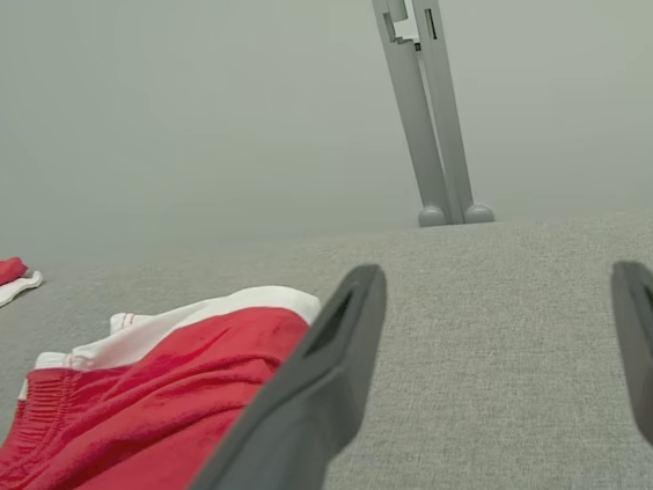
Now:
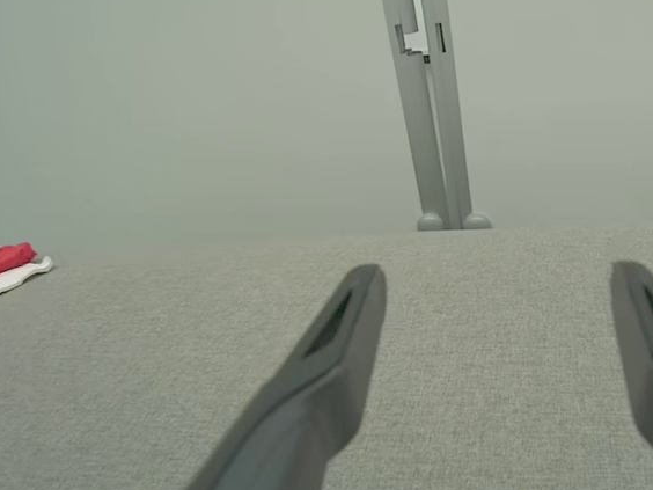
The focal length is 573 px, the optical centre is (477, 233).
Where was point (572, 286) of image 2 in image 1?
[571, 283]
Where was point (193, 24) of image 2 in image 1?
[178, 24]
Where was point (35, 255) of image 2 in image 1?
[26, 269]
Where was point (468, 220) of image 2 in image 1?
[469, 212]
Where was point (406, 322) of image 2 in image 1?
[397, 329]
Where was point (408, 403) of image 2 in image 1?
[397, 418]
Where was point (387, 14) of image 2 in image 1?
[374, 3]
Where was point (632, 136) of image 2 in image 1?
[635, 117]
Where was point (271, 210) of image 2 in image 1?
[269, 210]
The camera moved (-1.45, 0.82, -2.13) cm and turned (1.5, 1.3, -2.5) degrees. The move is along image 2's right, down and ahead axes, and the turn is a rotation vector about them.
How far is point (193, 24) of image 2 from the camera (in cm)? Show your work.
In image 1: (178, 24)
Lens distortion: small
Corrected for the turn = (178, 24) rotated by (-1.5, -1.3, 2.5) degrees = (173, 25)
Shift in x = 173 - 193 = -20 px
Pixels from centre = 173 - 477 = -304 px
Depth = (focal length × move right - pixels from centre × move ahead) / shift = (573 × (-1.45) - (-304) × (-2.13)) / (-20) = (-830.85 - 647.52) / (-20) = -1478.37 / (-20) = 73.9 cm
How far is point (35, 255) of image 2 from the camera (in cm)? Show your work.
In image 1: (26, 269)
Lens distortion: too large to triangulate
Depth ≈ 56.0 cm
